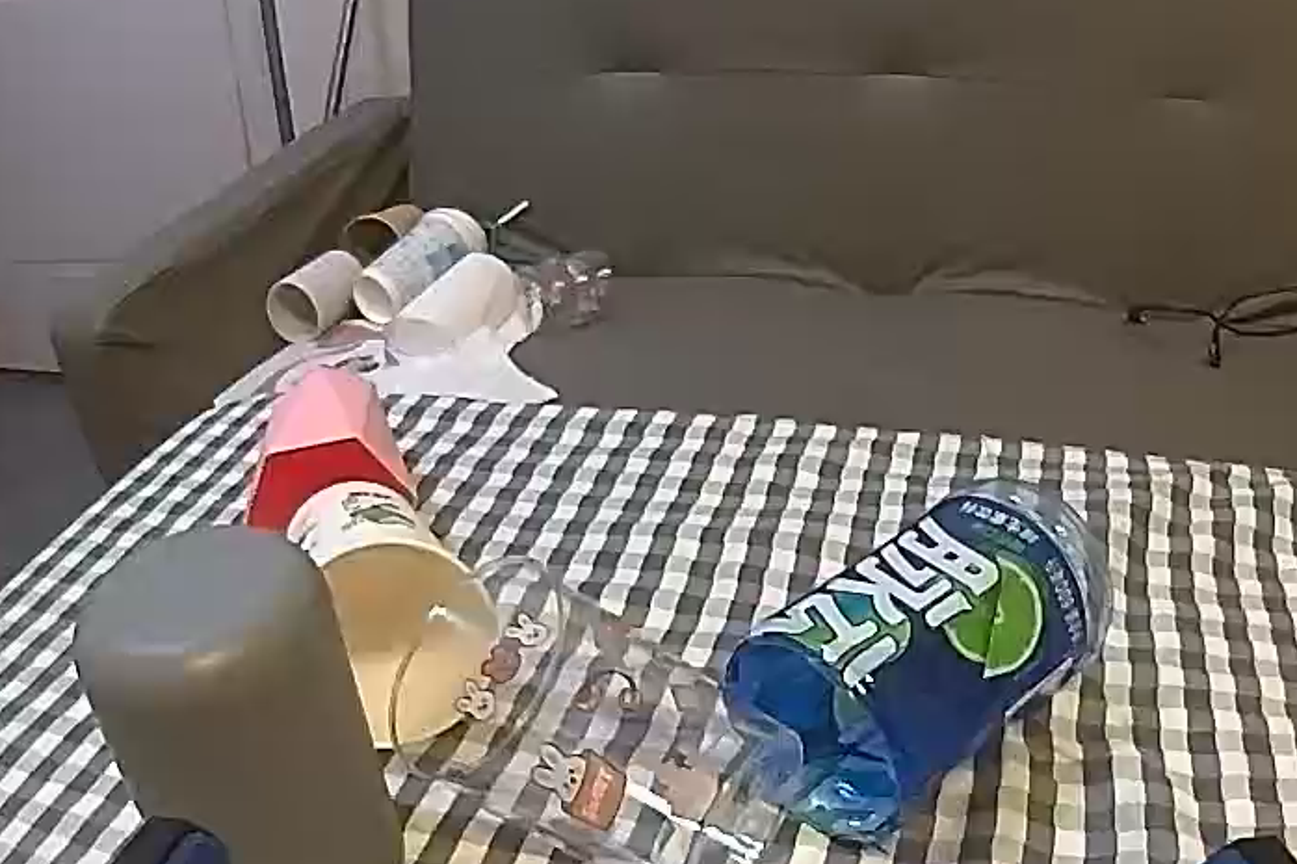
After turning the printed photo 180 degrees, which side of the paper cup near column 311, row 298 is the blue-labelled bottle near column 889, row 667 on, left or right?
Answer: left
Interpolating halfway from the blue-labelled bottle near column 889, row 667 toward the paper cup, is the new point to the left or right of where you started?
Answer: left
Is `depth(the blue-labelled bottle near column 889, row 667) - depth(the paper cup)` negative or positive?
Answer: negative
